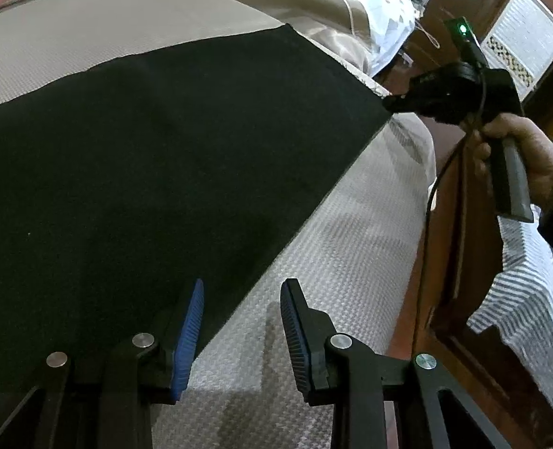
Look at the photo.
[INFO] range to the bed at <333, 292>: 6 inches.
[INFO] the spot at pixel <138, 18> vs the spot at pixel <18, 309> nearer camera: The spot at pixel <18, 309>.
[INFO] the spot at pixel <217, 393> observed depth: 4 inches.
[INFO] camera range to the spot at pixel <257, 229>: 6 inches.
